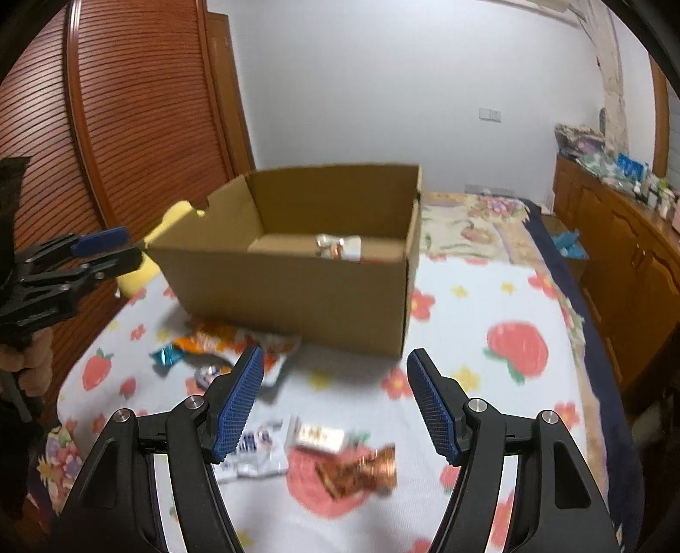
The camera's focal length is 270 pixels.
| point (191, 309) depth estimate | 329 millimetres |
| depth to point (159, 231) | 643 millimetres |
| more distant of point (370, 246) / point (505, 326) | point (370, 246) |
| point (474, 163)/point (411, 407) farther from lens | point (474, 163) |
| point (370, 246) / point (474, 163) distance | 1804 millimetres |
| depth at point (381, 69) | 1457 millimetres |
